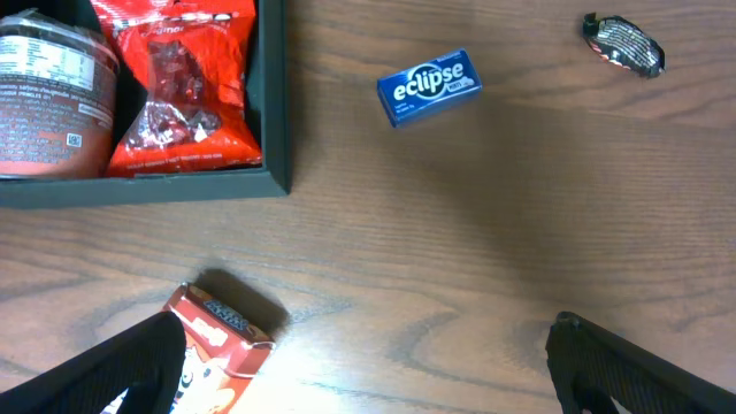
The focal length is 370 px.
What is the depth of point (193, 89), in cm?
25.8
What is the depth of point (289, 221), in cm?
29.3
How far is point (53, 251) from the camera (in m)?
0.279
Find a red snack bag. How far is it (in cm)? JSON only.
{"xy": [179, 40], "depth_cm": 26.1}
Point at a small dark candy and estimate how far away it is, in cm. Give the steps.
Location: (616, 39)
Edge pixels: (583, 26), (664, 60)
Size in pixels = sqrt((664 - 583)**2 + (60 - 26)**2) = 88 px
True size ~ 7.1 cm
Depth = focal length * true size / size in pixels = 370 * 7.1 / 88 = 29.9 cm
